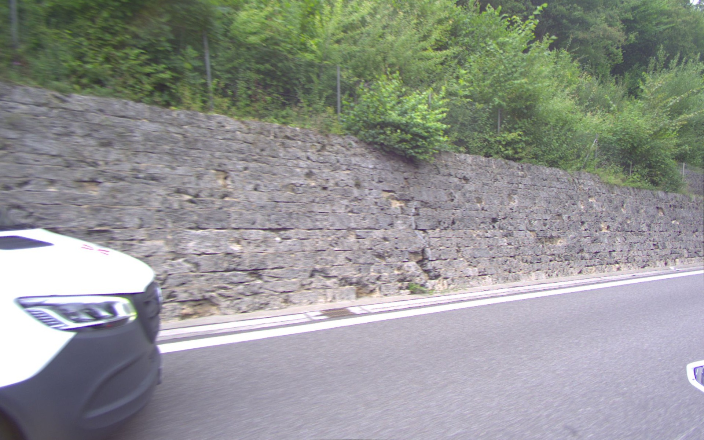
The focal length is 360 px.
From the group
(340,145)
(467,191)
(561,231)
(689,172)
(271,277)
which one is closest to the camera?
(271,277)

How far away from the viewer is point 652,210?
1408cm

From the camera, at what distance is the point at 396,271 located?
7.18 metres

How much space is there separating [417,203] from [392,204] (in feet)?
2.22

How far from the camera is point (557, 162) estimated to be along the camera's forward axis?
11.8 m

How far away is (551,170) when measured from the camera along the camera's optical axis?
434 inches

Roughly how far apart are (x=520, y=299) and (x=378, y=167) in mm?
3757

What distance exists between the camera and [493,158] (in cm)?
975

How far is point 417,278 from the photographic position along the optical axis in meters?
7.42

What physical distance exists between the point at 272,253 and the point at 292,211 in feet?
2.71

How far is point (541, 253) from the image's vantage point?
32.0ft

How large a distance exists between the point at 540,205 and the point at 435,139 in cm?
413

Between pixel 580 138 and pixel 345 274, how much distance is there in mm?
11286

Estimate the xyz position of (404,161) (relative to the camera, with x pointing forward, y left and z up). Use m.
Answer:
(8.00, -1.10, 1.30)

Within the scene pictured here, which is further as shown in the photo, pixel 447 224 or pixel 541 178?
pixel 541 178

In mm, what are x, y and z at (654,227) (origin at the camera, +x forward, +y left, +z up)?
(13801, -11463, -165)

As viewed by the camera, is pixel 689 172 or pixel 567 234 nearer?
pixel 567 234

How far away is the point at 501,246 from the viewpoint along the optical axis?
9.02 metres

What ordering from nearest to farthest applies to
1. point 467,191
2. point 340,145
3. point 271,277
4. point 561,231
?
point 271,277 < point 340,145 < point 467,191 < point 561,231

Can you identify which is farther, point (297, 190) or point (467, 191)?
point (467, 191)

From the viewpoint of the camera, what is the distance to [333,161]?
7.04 metres

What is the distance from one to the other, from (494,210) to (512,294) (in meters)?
2.52

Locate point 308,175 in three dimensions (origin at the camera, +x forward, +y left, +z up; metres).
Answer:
(6.77, 0.87, 0.84)
